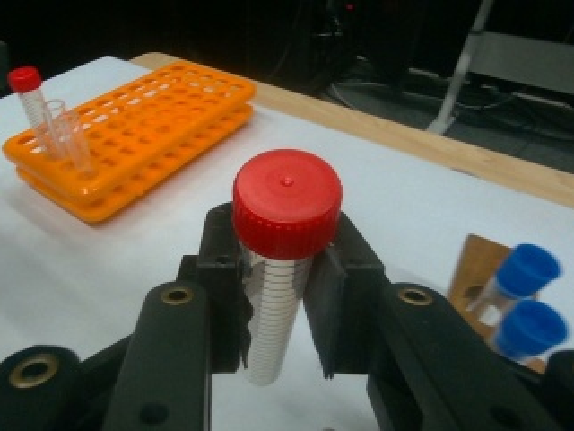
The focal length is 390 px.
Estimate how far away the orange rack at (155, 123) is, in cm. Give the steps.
Physical size ≈ 24.4 cm
Edge pixels: (36, 188), (254, 88)
Size in the image = sqrt((254 - 36)^2 + (188 - 88)^2) = 240 px
Distance from the camera = focal length * physical size / size in the image = 390 * 24.4 / 240 = 39.6 cm
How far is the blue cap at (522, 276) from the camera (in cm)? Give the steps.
Physical size ≈ 2.1 cm
Edge pixels: (505, 294), (547, 252)
Size in the image = sqrt((547 - 505)^2 + (294 - 252)^2) = 59 px
Distance from the camera = focal length * physical size / size in the image = 390 * 2.1 / 59 = 13.9 cm
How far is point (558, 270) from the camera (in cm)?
14.0
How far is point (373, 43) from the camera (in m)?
1.822
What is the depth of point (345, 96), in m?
1.868
